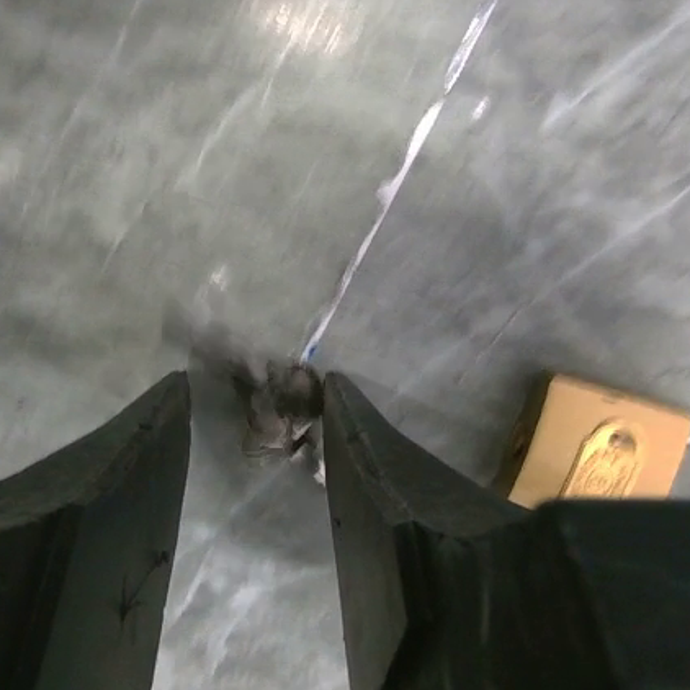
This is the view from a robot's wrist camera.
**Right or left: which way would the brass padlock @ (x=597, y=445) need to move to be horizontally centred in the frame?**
Left.

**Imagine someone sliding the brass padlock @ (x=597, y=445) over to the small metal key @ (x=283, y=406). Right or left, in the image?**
Left.

